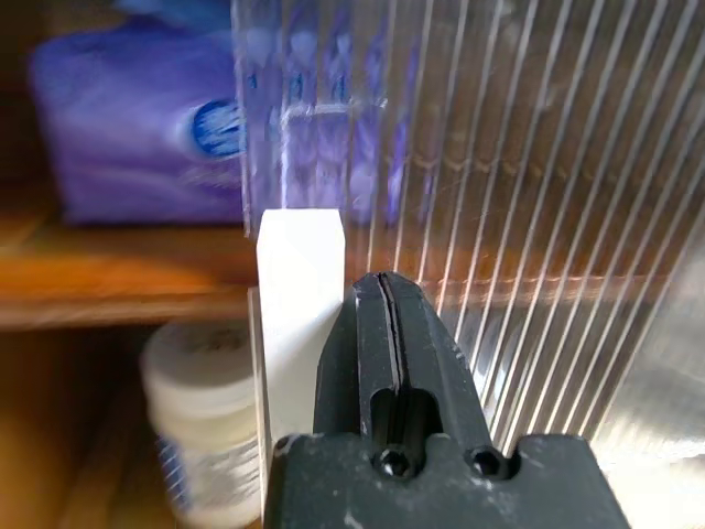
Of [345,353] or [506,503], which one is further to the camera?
[345,353]

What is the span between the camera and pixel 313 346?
0.322 ft

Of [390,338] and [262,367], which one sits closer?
[390,338]

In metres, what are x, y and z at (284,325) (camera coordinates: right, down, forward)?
(-0.015, 0.013, 0.096)

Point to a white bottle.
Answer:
(210,424)

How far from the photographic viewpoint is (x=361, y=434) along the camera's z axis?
0.206ft

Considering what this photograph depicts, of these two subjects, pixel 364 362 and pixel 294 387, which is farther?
pixel 294 387

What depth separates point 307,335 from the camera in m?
0.10

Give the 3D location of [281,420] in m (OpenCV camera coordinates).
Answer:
(-0.017, 0.036, 0.102)

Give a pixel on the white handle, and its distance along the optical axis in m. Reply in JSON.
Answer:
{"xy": [301, 320], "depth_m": 0.096}

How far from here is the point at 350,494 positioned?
0.176ft

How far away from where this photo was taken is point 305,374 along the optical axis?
101mm

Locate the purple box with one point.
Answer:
[142,127]

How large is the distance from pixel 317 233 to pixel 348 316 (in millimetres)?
20

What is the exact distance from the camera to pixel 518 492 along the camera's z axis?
5.5 cm

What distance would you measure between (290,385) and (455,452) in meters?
0.05

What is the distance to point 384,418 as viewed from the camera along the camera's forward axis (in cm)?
6.9

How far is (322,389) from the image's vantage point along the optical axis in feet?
0.24

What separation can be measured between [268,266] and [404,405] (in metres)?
0.04
